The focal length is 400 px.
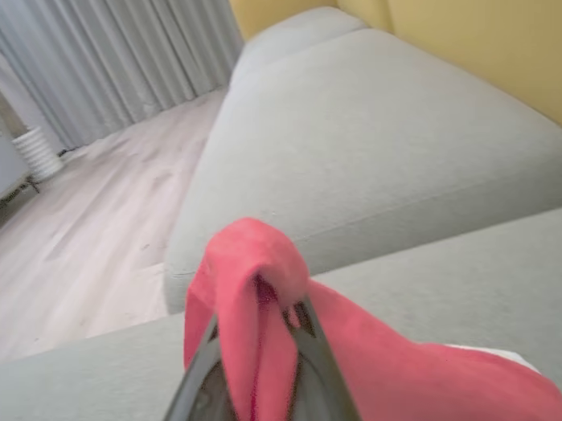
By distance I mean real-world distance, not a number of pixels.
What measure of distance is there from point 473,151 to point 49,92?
3941mm

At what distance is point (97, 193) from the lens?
2237mm

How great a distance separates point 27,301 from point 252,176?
1.246 m

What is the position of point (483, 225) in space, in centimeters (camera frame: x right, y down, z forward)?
(22.2, 1.7, 44.7)

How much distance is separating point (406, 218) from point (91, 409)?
1.205ft

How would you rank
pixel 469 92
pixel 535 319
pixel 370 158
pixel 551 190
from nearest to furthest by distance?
pixel 535 319
pixel 551 190
pixel 370 158
pixel 469 92

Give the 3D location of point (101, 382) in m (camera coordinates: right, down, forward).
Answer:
(-0.154, 0.147, 0.320)

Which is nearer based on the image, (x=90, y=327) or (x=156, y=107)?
(x=90, y=327)

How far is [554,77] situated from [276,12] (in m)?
2.269

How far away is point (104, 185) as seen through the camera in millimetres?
2302

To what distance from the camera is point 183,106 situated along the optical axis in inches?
134.53

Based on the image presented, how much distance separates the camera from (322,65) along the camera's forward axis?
1048mm

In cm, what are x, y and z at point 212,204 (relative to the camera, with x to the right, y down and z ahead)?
(-10.3, -0.8, 59.4)

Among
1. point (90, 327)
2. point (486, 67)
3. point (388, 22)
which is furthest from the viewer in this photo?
point (388, 22)

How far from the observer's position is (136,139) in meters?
3.025

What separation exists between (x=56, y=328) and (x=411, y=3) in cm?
135.7

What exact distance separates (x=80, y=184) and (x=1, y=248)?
0.658 meters

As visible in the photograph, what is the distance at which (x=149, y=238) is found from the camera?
145.8 centimetres

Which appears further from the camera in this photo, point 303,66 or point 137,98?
point 137,98

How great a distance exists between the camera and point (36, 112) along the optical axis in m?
3.506

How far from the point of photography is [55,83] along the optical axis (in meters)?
3.491

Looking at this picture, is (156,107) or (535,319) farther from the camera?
(156,107)

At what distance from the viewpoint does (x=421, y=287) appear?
289mm
